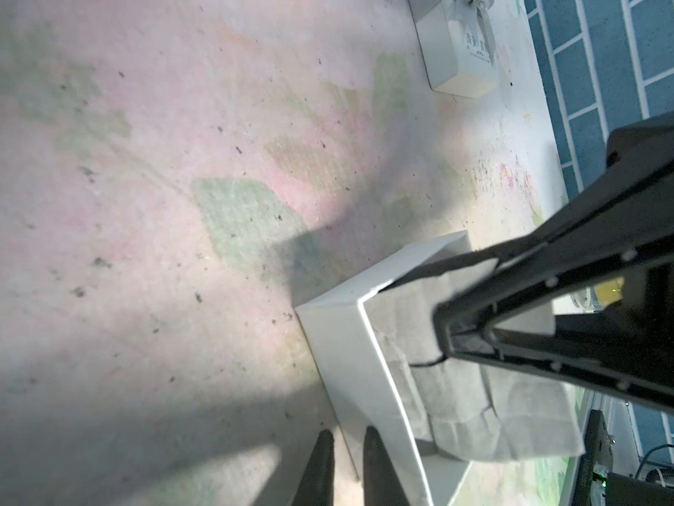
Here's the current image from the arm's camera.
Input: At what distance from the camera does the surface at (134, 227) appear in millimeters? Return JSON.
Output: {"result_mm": 74}
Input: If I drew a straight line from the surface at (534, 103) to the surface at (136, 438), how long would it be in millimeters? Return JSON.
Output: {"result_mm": 455}
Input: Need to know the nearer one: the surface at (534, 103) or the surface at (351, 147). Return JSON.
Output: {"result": "surface at (351, 147)"}
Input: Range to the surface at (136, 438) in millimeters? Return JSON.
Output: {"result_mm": 66}
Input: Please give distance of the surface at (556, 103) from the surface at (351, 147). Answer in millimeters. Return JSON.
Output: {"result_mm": 482}
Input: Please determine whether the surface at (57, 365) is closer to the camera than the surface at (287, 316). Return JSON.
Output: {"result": true}
